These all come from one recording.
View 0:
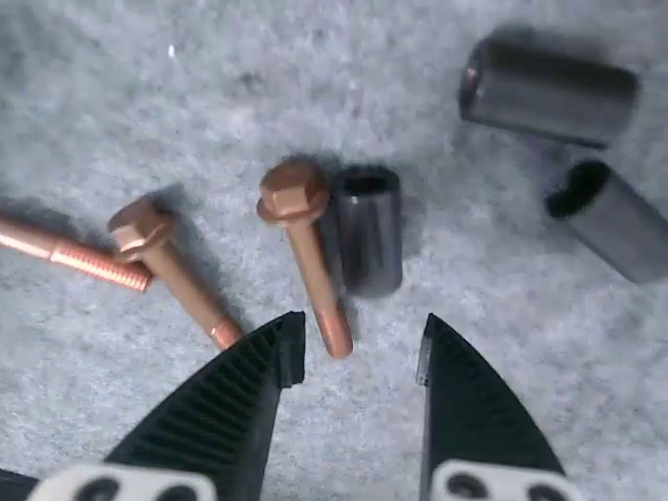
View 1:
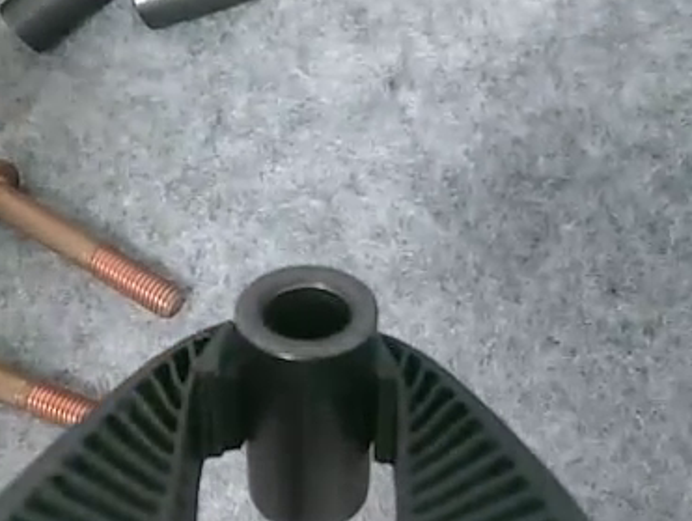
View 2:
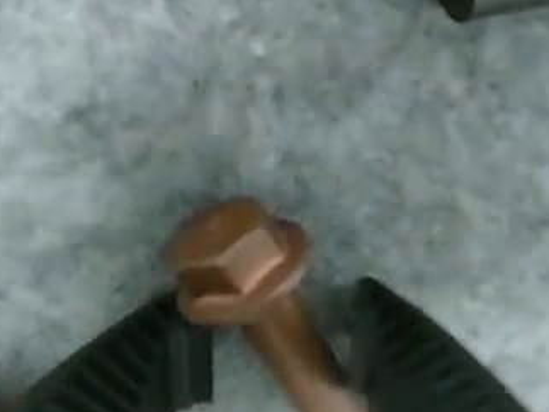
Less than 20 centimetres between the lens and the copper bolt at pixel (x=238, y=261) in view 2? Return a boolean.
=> true
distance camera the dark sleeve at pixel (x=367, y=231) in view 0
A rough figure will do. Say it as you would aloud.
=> twelve centimetres
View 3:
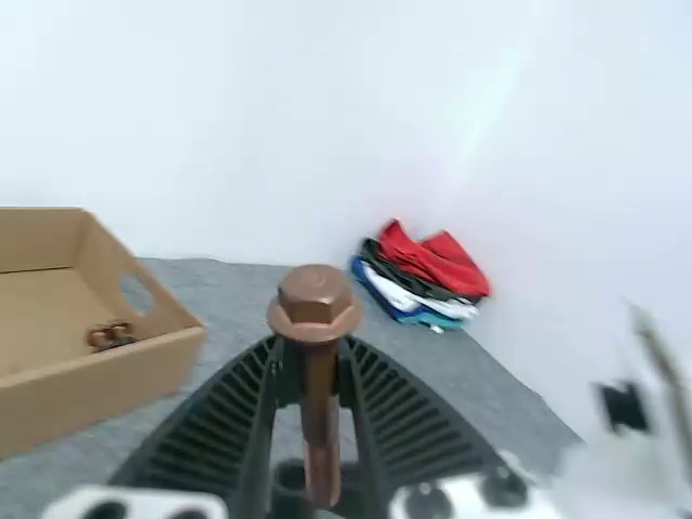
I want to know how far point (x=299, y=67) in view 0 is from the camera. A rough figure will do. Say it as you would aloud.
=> twelve centimetres
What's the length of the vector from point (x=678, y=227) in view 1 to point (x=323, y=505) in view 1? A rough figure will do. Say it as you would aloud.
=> thirteen centimetres
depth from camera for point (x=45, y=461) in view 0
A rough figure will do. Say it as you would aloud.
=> twenty-four centimetres
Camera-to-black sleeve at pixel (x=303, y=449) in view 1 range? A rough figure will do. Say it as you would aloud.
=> twelve centimetres
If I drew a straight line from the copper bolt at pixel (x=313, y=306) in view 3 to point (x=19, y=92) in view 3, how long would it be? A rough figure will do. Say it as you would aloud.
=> forty-three centimetres
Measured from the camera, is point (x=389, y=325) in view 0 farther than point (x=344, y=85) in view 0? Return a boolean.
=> true
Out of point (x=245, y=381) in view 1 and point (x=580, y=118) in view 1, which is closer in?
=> point (x=245, y=381) in view 1
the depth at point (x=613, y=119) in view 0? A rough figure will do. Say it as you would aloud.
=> ten centimetres
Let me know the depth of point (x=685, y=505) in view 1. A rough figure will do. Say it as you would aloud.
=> twenty centimetres
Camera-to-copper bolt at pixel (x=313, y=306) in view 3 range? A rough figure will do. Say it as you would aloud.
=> eleven centimetres
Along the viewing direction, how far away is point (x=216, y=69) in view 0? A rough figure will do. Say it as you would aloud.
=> twelve centimetres
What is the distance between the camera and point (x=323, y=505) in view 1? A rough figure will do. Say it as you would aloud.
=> thirteen centimetres
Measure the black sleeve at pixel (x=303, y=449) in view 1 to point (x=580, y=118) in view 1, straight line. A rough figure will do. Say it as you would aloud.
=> fourteen centimetres
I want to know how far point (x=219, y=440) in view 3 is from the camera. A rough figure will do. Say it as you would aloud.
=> nine centimetres
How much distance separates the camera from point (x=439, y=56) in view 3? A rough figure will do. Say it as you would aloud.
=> sixty-seven centimetres
